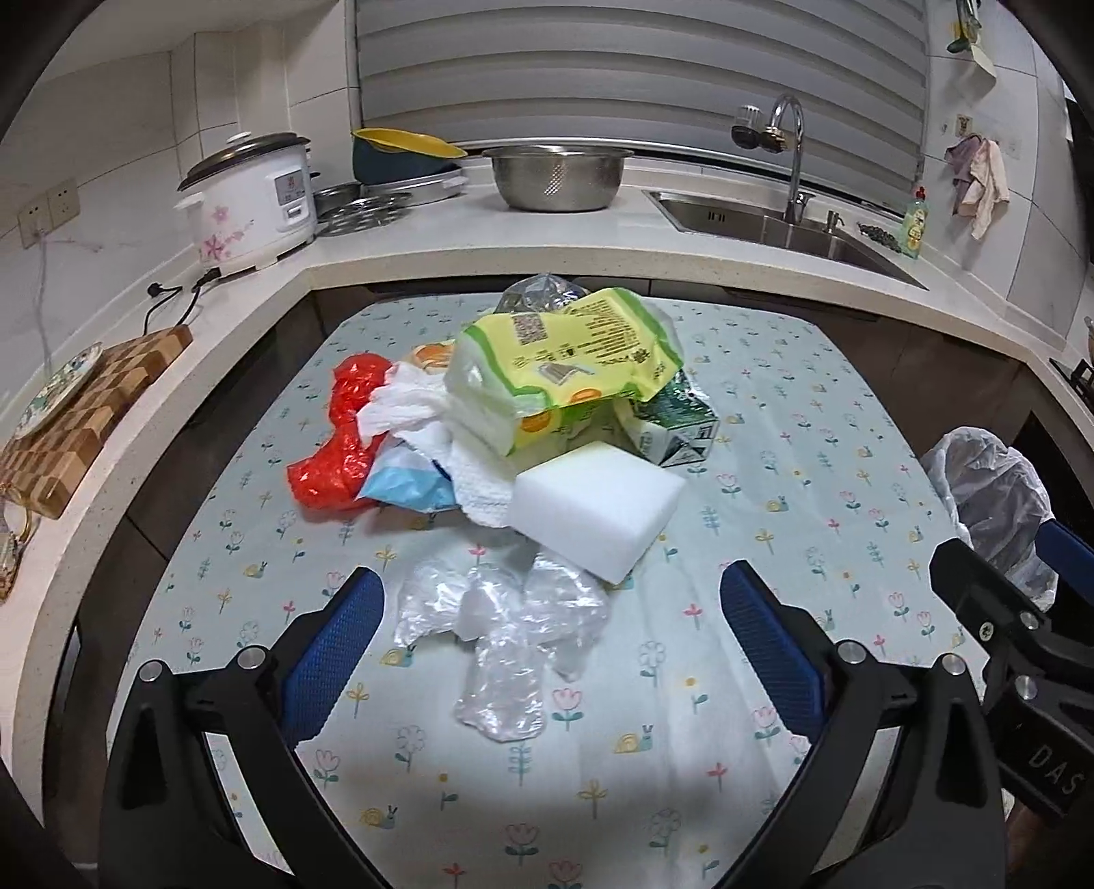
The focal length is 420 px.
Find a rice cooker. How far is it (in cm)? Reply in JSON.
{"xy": [253, 198], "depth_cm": 45.1}
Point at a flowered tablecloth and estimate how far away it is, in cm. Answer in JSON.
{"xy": [785, 479], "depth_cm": 29.2}
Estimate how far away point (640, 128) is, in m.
0.83
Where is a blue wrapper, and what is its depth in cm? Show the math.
Position in the image: (403, 489)
Endpoints: (405, 509), (419, 452)
Size in pixels = √((419 − 405)² + (509 − 452)²) = 59 px
Actual size ≈ 3.6 cm
Depth = focal length × actual size ÷ size in pixels = 420 × 3.6 ÷ 59 = 25.6 cm
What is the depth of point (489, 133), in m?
0.86
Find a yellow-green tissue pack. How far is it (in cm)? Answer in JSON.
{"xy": [567, 362], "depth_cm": 26.0}
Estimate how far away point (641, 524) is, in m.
0.19
